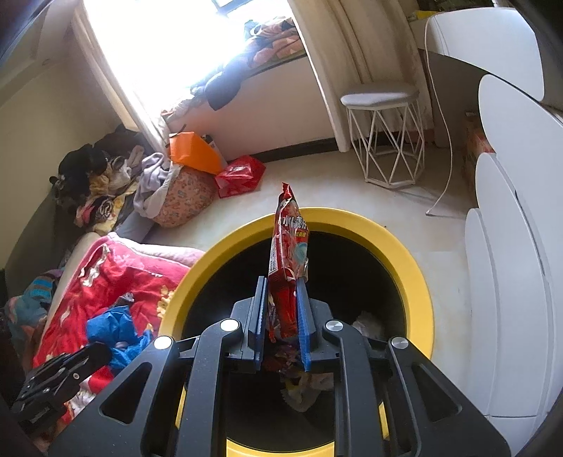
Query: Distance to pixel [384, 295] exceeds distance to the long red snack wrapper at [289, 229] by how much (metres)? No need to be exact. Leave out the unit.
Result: 0.05
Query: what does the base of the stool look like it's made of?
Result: it looks like thin white metal rods or wire.
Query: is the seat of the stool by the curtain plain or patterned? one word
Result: plain
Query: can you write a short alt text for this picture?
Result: a robot gripper holds a shiny red wrapper over a black bin with a yellow rim in a cluttered bedroom.
